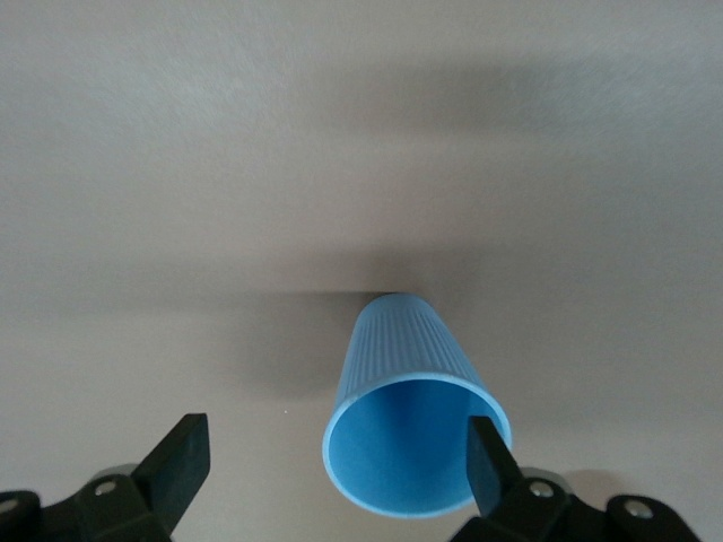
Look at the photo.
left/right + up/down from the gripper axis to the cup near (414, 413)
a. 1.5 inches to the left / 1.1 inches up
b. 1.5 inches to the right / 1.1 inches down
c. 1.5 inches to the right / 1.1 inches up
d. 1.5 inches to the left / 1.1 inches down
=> b
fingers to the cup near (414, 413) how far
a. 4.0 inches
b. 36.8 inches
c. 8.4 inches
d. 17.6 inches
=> a
